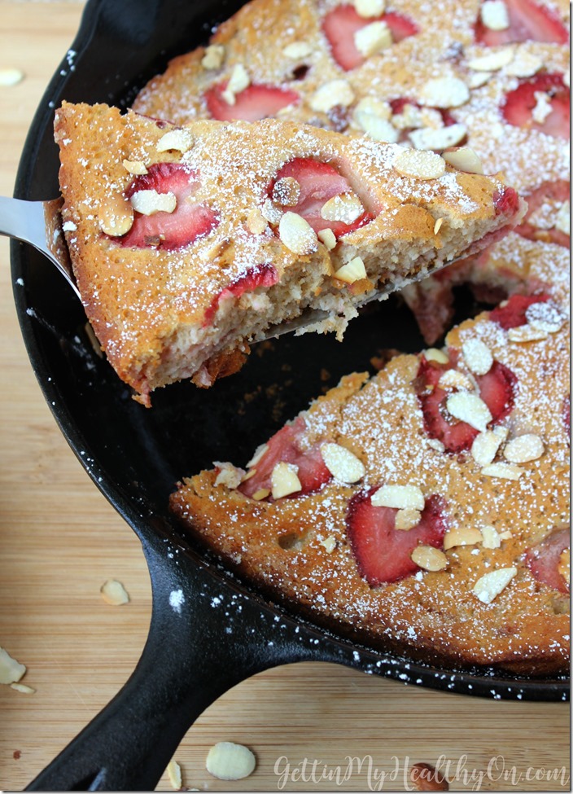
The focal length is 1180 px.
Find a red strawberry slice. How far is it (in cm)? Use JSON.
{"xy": [318, 193], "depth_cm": 29.1}
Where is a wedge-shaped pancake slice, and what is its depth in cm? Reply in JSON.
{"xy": [247, 231], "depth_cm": 28.6}
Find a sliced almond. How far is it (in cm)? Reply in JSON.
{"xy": [438, 137], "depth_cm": 33.5}
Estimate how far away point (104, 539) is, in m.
0.33
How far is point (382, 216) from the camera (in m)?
0.29
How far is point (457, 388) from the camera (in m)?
0.32
